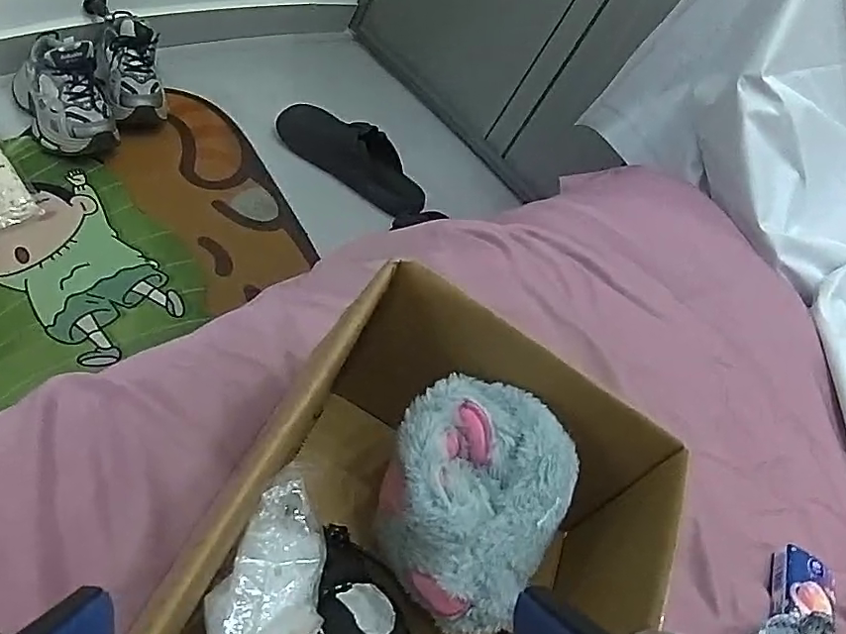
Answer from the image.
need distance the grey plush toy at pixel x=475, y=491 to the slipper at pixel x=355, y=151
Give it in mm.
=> Approx. 965 millimeters.
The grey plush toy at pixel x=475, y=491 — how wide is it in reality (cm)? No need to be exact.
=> Approx. 7 centimeters.
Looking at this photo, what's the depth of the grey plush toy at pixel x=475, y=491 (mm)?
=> Approx. 270 millimeters.
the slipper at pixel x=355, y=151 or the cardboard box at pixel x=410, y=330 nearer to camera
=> The cardboard box.
